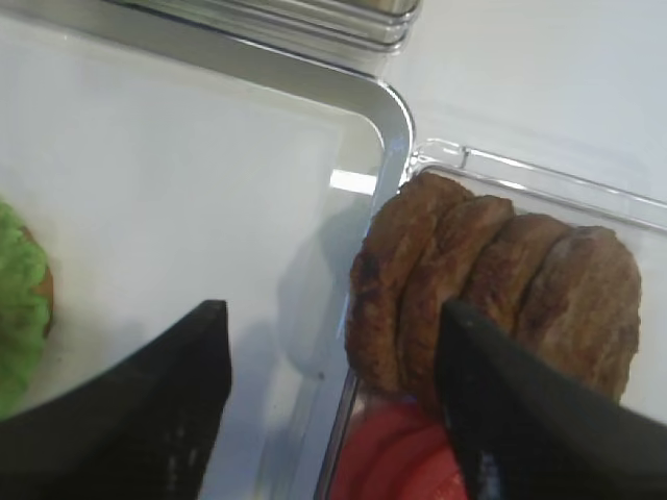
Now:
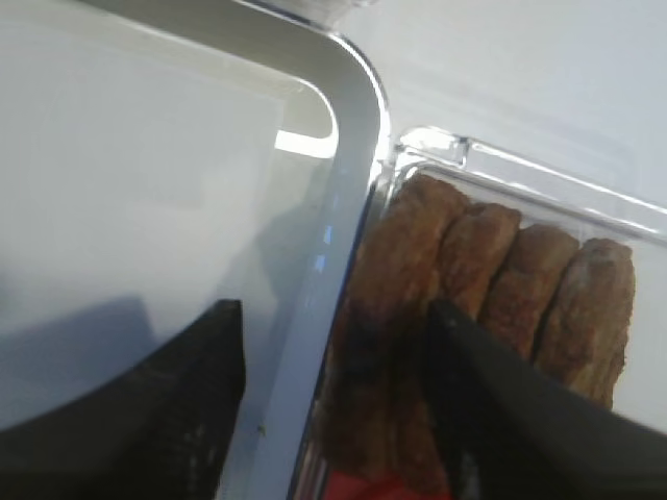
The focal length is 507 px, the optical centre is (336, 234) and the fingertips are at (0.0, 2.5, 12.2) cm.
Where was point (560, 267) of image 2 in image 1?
[545, 242]
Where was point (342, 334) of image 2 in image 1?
[357, 270]
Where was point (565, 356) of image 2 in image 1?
[544, 307]
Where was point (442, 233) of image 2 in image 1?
[441, 212]
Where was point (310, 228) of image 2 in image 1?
[360, 223]
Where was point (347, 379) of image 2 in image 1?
[361, 301]
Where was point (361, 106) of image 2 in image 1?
[396, 130]
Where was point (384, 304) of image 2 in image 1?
[385, 249]
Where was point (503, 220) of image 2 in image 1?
[493, 204]
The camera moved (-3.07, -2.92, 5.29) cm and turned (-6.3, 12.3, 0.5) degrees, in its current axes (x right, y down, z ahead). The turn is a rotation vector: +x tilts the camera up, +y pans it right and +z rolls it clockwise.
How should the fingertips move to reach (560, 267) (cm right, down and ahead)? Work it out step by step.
In image 1: (545, 242)
Lens distortion: small
With the camera's turn undone = (545, 242) rotated by (6.3, -12.3, -0.5) degrees = (427, 186)
Disparity in x = 427 - 560 = -133 px
Pixels from centre = 427 - 336 = 91 px
Depth = (focal length * move right - pixels from centre * move ahead) / disparity = (507 * (-3.07) - 91 * 5.29) / (-133) = (-1556.49 - 481.39) / (-133) = -2037.88 / (-133) = 15.3 cm
Right of the camera = (x - centre x) * depth / focal length = (560 - 336) * 15.3 / 507 = 6.8 cm
Down from the camera = (y - centre y) * depth / focal length = (267 - 234) * 15.3 / 507 = 1.0 cm
From the fingertips = (right, down, depth) - fingertips = (6.8, 1.0, 15.3) - (0.0, 2.5, 12.2) = (6.8, -1.5, 3.1) cm
Would closing now pinch that exact spot? no
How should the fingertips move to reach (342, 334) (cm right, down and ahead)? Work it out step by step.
In image 1: (357, 270)
Lens distortion: small
With the camera's turn undone = (357, 270) rotated by (6.3, -12.3, -0.5) degrees = (247, 214)
Disparity in y = 214 - 334 = -120 px
Pixels from centre = 214 - 234 = -20 px
Depth = (focal length * move down - pixels from centre * move ahead) / disparity = (507 * (-2.92) - (-20) * 5.29) / (-120) = (-1480.44 - (-105.8)) / (-120) = -1374.64 / (-120) = 11.5 cm
Right of the camera = (x - centre x) * depth / focal length = (342 - 336) * 11.5 / 507 = 0.1 cm
Down from the camera = (y - centre y) * depth / focal length = (334 - 234) * 11.5 / 507 = 2.3 cm
From the fingertips = (right, down, depth) - fingertips = (0.1, 2.3, 11.5) - (0.0, 2.5, 12.2) = (0.1, -0.2, -0.7) cm
Would closing now pinch that exact spot? yes
